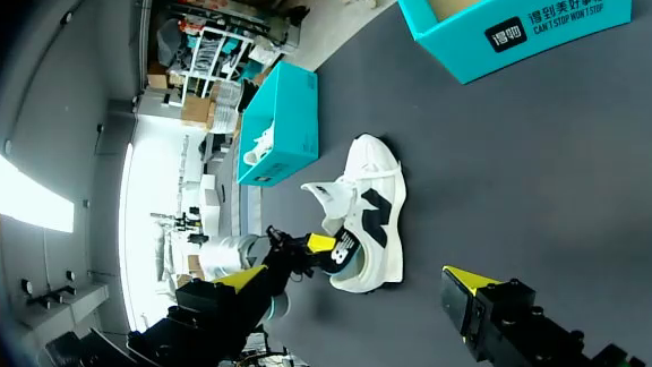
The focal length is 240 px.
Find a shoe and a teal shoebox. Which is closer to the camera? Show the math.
Shoe: pixel (361, 204), depth ≈ 38.8 cm
Teal shoebox: pixel (284, 103), depth ≈ 60.3 cm
Comparison: 38.8 < 60.3
Closer to the camera: shoe
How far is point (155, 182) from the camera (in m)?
3.187
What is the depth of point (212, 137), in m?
3.137
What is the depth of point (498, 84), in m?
0.297
